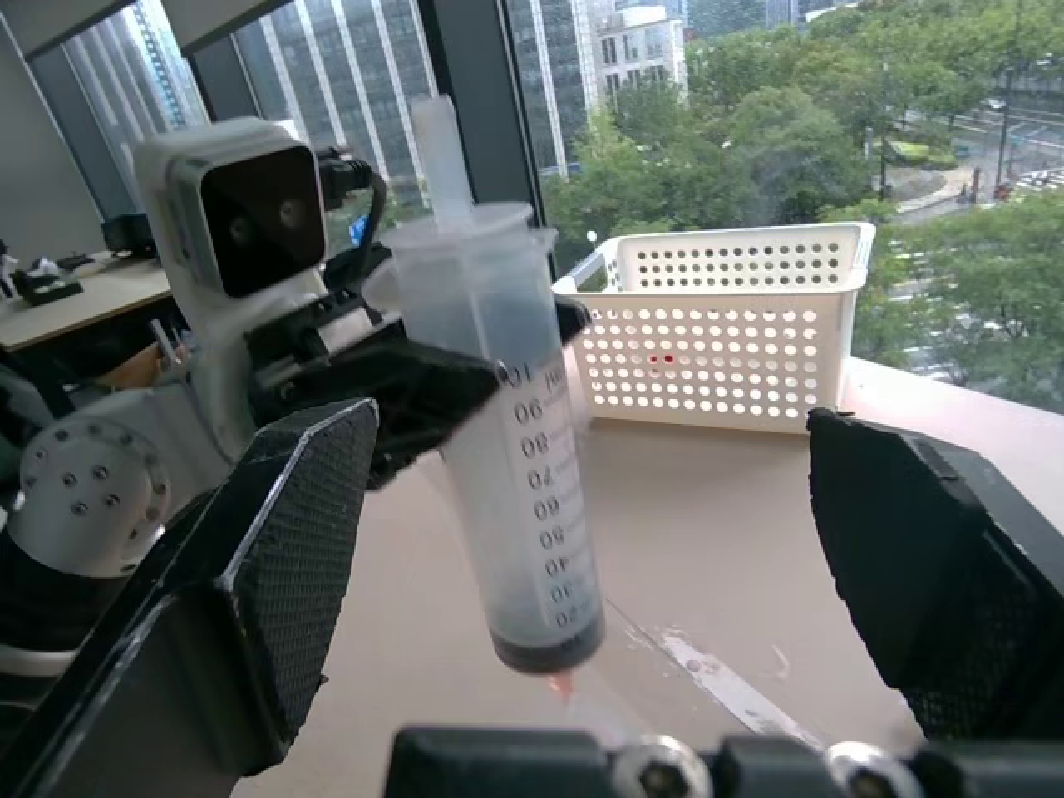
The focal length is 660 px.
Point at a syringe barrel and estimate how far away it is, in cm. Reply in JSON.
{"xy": [477, 300], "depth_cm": 18.9}
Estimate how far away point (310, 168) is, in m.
0.200
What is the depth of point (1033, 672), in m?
0.061
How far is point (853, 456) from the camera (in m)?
0.088
